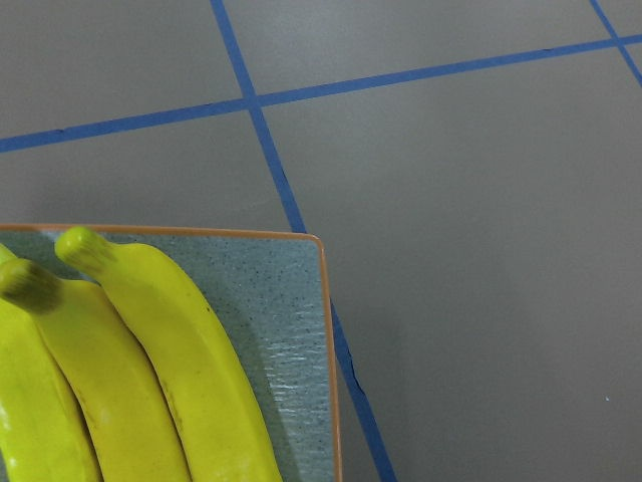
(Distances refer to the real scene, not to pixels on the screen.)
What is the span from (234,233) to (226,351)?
0.07 meters

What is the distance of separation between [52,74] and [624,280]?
1.554 feet

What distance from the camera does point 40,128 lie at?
1.029ft

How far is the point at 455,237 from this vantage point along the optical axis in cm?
36.4

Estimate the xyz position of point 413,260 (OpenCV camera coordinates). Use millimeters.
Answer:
(70, 13, 349)

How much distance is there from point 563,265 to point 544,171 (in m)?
0.09

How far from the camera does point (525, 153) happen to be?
16.07 inches

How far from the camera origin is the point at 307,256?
0.861 feet

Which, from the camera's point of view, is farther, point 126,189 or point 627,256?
point 627,256

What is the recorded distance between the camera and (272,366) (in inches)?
9.92

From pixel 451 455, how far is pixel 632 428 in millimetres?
152

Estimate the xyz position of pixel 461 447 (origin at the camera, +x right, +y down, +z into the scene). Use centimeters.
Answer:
(9.5, 13.8, 31.4)

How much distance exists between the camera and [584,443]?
33.6 centimetres

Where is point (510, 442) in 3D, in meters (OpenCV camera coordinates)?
(0.131, 0.139, 0.323)

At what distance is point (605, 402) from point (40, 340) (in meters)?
0.38

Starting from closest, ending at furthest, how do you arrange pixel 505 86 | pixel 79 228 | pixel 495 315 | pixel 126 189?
pixel 79 228 < pixel 126 189 < pixel 495 315 < pixel 505 86

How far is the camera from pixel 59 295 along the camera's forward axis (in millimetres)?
195

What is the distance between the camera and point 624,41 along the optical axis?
49.0 cm

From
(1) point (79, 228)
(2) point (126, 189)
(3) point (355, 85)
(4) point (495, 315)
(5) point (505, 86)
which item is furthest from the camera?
(5) point (505, 86)

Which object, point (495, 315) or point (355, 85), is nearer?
point (495, 315)

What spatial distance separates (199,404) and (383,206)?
0.668 ft

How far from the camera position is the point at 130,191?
315 millimetres
